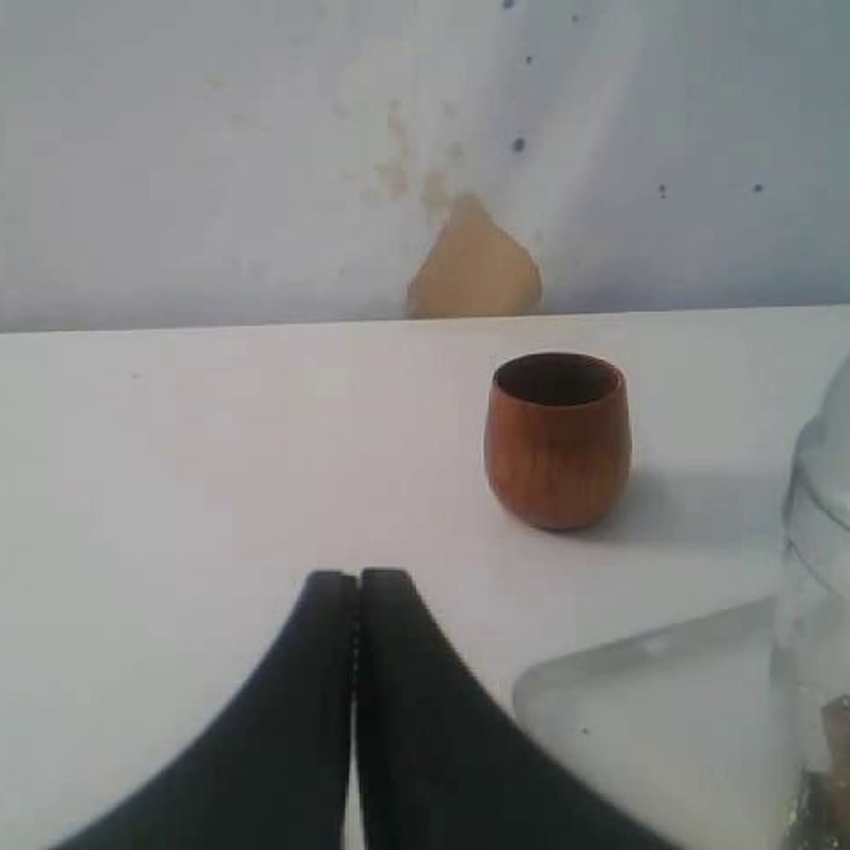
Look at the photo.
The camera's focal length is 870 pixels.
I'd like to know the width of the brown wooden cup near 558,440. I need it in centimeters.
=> 7.1 cm
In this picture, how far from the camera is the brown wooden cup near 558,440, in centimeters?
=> 41.2 cm
